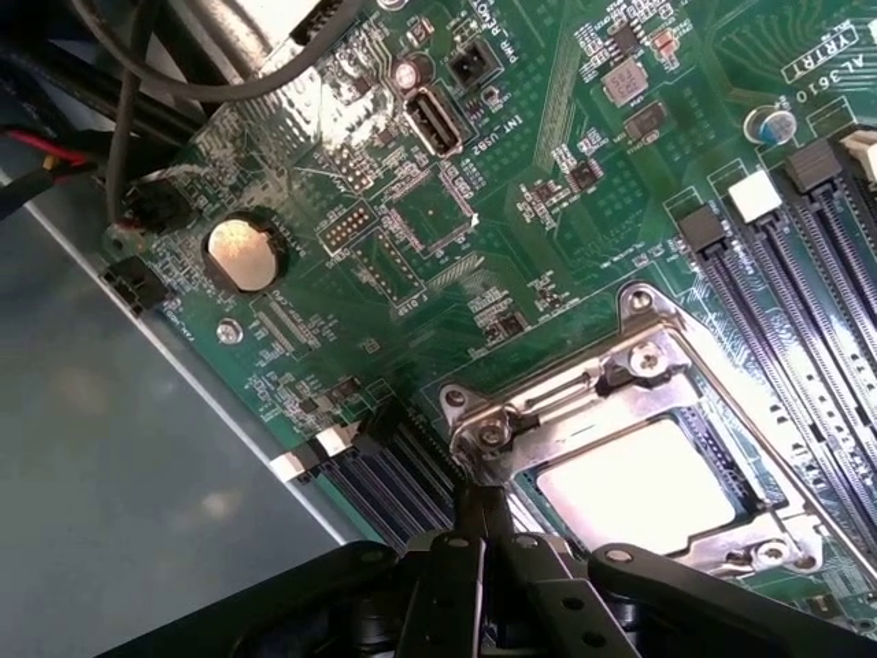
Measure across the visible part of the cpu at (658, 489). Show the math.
Real size ≈ 4.2 cm
Opposite edges: (570, 528), (709, 467)
Size in the image = √((709 − 570)² + (528 − 467)²) = 152 px
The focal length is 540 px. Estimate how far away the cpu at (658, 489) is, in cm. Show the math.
Depth = focal length × real size ÷ size in the image = 540 × 4.2 ÷ 152 = 14.9 cm
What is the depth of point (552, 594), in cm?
8.4
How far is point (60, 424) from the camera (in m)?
0.139
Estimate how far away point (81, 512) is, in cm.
13.8
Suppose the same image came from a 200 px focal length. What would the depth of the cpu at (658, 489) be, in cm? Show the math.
Depth = focal length × real size ÷ size in the image = 200 × 4.2 ÷ 152 = 5.5 cm
